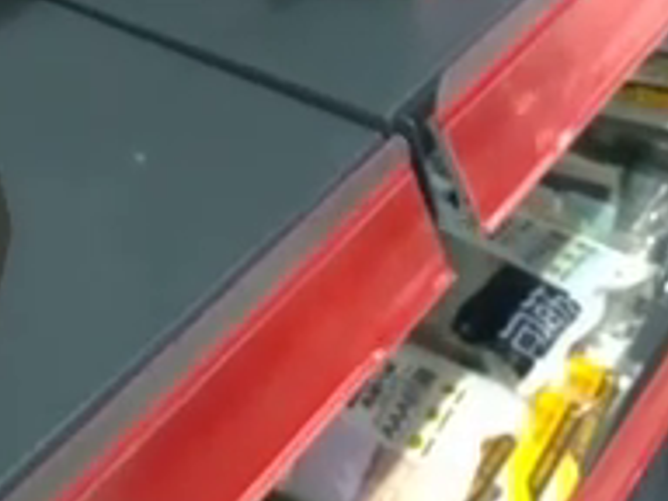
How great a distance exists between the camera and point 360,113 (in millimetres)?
319

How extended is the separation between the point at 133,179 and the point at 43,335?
5.7cm

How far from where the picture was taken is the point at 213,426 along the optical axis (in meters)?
0.263

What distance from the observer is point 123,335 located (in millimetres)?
263

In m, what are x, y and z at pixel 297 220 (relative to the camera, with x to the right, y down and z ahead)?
(-0.009, -0.007, 0.287)

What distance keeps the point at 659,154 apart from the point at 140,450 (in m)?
0.687

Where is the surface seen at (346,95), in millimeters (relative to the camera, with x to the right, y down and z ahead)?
(4, -43, 324)

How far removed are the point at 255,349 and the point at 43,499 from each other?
6.0cm

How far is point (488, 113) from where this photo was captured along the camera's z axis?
1.088 ft

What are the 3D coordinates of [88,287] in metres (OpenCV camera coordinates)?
(-0.058, 0.009, 0.275)

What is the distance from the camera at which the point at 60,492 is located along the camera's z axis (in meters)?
0.238

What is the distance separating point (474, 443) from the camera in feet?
2.126

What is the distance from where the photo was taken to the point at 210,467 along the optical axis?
0.862ft

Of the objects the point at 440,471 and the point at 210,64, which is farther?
the point at 440,471

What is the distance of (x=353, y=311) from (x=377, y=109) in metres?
0.059

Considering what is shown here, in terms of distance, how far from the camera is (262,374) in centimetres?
27.3

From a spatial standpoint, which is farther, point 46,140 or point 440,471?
point 440,471

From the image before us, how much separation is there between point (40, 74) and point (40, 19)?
3.3cm

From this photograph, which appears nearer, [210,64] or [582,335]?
[210,64]

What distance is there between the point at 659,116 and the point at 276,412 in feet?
2.381

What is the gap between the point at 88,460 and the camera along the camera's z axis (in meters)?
0.242
